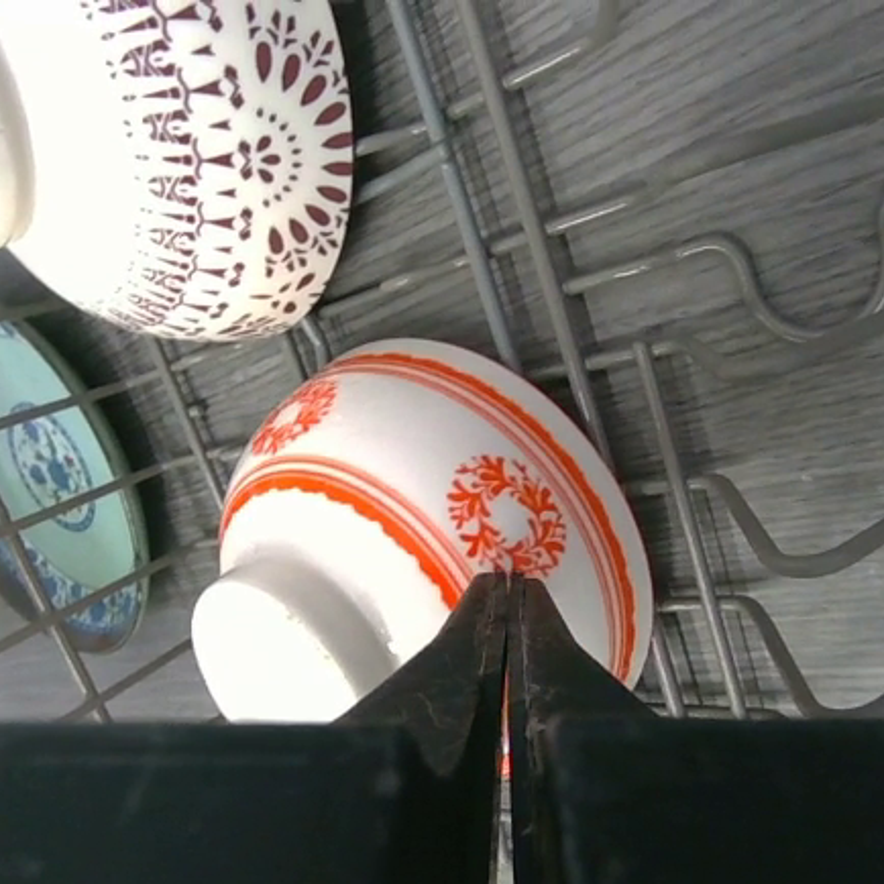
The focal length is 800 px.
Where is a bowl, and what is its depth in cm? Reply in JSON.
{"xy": [414, 469], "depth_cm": 14.9}
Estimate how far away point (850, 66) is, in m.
0.128
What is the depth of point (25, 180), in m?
0.150
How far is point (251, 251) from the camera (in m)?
0.167
